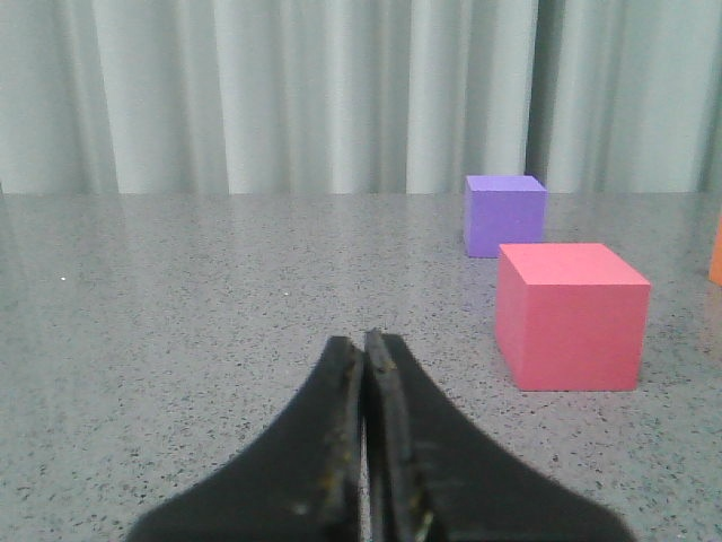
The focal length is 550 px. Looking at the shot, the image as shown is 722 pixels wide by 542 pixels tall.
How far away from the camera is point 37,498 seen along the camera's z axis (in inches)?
8.89

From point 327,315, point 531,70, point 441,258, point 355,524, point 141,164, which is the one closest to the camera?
point 355,524

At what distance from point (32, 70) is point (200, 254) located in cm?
38.8

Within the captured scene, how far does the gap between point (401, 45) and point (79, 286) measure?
45.5cm

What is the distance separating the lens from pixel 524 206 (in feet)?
1.513

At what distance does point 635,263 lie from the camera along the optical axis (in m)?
0.461

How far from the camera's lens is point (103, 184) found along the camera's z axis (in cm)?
74.0

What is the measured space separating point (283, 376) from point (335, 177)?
43.7 centimetres

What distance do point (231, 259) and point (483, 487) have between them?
440 millimetres

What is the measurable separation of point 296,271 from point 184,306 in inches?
3.79

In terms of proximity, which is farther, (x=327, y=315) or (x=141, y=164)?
(x=141, y=164)

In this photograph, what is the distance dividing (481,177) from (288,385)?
29.3cm

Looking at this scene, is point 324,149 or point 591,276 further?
point 324,149

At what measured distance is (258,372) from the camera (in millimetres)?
312

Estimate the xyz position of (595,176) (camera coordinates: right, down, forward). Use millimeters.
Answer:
(300, -89, 717)

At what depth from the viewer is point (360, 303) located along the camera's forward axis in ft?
1.300

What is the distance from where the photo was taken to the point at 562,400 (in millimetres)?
284

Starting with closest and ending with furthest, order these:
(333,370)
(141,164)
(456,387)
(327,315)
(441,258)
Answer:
(333,370)
(456,387)
(327,315)
(441,258)
(141,164)

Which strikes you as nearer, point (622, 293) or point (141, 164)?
point (622, 293)

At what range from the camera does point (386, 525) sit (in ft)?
0.275

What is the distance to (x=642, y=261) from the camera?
1.530ft

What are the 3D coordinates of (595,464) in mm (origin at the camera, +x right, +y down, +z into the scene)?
(100, 94, 239)

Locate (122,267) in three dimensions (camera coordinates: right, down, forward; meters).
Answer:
(-0.203, 0.018, 0.471)
